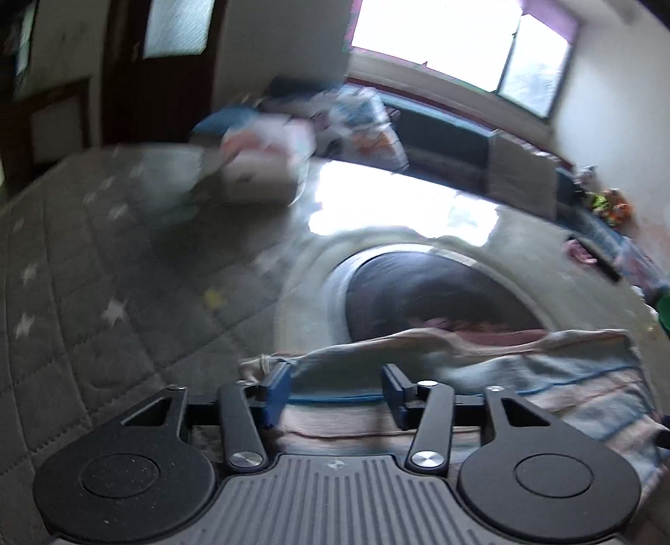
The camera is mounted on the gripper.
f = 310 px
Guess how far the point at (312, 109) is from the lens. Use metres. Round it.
roughly 1.28 m
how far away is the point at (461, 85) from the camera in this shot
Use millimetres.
roughly 1977 mm
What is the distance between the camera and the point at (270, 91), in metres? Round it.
roughly 1.43 m
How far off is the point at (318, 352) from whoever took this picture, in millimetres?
roughly 173 mm
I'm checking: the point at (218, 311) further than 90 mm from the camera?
yes
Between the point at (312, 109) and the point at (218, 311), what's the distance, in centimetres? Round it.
roughly 139 cm
